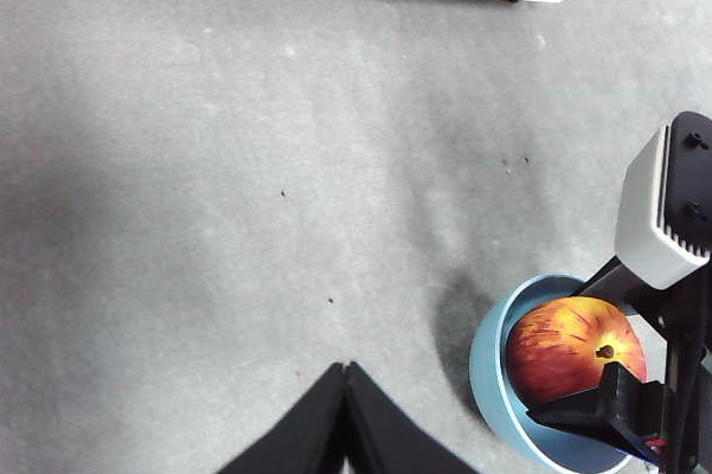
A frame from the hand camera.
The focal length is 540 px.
Query: Mirror this picture across its vertical midline: is the apple now left or right of centre?
a. right b. left
Result: b
Query: If the gripper's lateral error is its position minus the apple's, with leftward positive in the camera view, is that error negative or positive?
a. negative b. positive
Result: b
